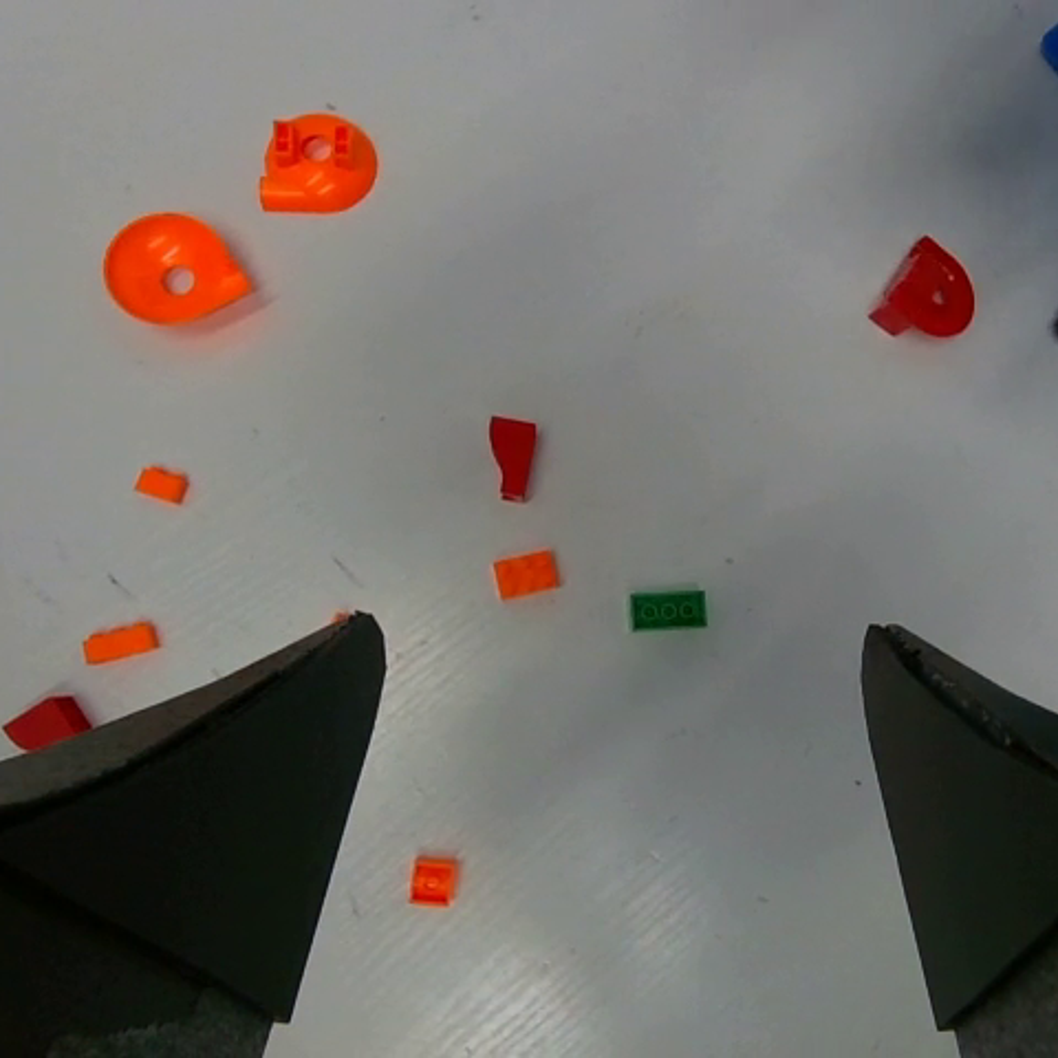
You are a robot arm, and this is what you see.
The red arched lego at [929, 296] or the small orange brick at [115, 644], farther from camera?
The farther one is the red arched lego.
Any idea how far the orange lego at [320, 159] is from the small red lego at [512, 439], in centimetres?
About 15.3 centimetres apart.
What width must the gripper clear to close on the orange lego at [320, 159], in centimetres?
About 4.6 centimetres, judging by the image.
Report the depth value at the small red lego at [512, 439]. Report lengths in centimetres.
Roughly 35.8 centimetres.
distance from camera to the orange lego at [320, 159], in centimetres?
Close to 37.4 centimetres.
